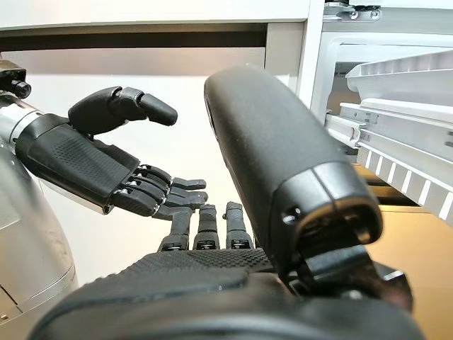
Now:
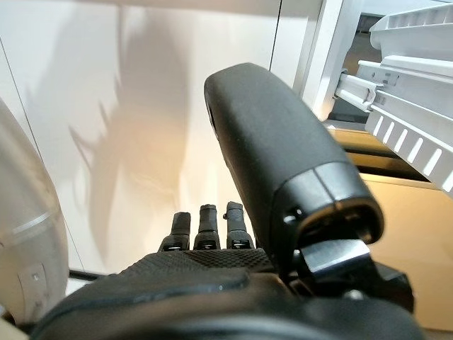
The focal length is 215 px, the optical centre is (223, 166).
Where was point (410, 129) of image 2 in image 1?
[397, 163]
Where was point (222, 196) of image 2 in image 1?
hidden
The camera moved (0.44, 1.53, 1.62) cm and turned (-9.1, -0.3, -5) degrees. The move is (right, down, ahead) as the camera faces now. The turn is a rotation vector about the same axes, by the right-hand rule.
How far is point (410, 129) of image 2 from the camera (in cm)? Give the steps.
Same point in image 1: (397, 163)
Lens distortion: small
Corrected for the turn = (397, 163) rotated by (9.1, 0.3, 5) degrees = (402, 144)
Shift in y = 144 - 129 = 15 px
Pixels from centre = 144 - 166 = -22 px
Depth = (focal length · move down - pixels from centre · move ahead) / shift = (215 · 1.53 - (-22) · 1.62) / 15 = (328.95 - (-35.64)) / 15 = 364.59 / 15 = 24.3 cm
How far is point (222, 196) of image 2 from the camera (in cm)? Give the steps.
Same point in image 1: hidden, so can't triangulate
Depth by eye ≈ 49.4 cm
